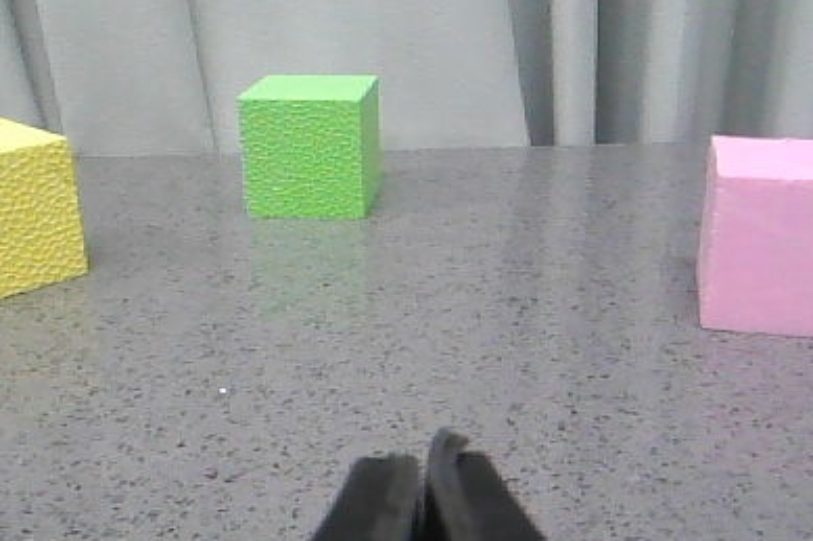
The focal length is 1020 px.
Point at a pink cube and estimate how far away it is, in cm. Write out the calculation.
Pixel: (805, 214)
Endpoints: (794, 335), (810, 141)
Size in the image = sqrt((810 - 794)^2 + (335 - 141)^2) = 195 px
Physical size ≈ 7.5 cm
Depth = focal length * physical size / size in the image = 1020 * 7.5 / 195 = 39.2 cm
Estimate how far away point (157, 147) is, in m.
0.628
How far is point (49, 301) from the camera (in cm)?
41.5
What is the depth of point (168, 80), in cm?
61.3
